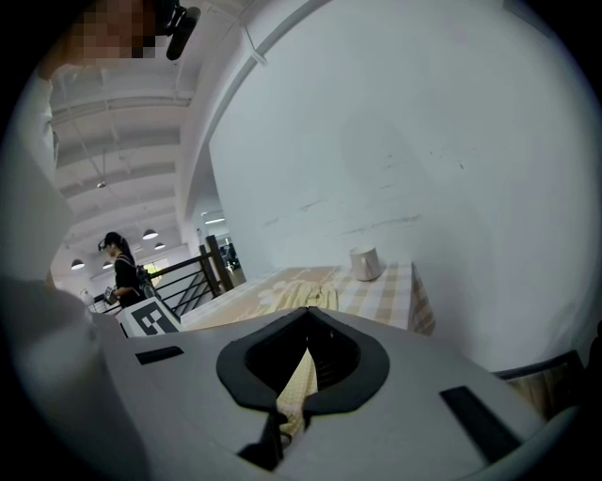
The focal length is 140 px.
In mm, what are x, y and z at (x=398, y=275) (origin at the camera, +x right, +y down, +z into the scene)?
(263, 105, 360)

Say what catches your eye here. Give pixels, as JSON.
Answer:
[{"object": "yellow pants", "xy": [299, 386]}, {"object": "person", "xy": [118, 268]}]

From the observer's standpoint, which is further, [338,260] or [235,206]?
[235,206]

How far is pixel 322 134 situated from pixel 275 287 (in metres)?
0.66

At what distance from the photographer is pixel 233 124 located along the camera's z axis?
819mm

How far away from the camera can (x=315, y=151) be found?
20.41 inches

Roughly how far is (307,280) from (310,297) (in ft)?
0.45

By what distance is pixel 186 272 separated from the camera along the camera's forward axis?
90.34 inches

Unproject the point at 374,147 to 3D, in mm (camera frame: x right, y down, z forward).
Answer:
(220, -299, 387)

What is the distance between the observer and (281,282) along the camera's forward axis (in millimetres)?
623

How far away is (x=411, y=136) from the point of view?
309 mm

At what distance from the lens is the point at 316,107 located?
0.45m

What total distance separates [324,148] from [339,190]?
17.4 centimetres

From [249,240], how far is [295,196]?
1.958ft

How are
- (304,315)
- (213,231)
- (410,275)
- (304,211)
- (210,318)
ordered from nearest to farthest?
(304,315) → (410,275) → (210,318) → (304,211) → (213,231)

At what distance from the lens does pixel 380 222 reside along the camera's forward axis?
0.45 m

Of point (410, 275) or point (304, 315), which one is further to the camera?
point (410, 275)

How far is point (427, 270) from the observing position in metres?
0.38
